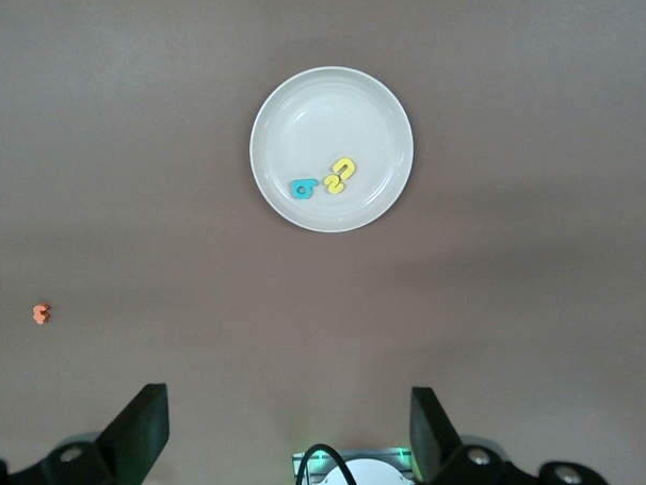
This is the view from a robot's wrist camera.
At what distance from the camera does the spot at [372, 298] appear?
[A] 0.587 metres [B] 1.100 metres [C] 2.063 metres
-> [A] 0.587 metres
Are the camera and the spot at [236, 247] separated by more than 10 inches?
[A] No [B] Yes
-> [B] Yes
